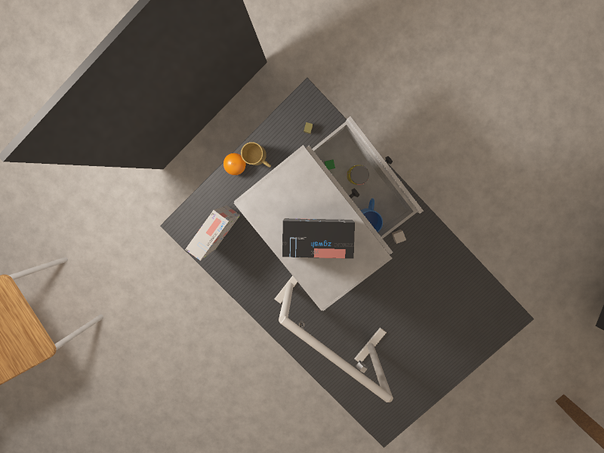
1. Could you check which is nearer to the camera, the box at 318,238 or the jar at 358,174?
The box.
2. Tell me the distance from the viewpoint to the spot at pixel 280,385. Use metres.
2.34 metres.
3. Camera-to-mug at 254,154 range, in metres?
1.50 metres.
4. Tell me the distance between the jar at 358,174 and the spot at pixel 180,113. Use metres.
0.94 metres.
